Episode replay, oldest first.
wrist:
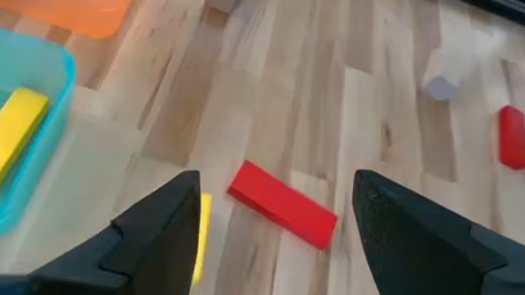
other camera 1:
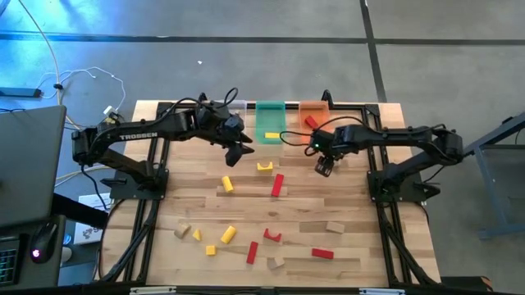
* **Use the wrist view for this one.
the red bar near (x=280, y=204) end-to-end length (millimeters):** 91
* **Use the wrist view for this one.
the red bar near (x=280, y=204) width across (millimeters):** 31
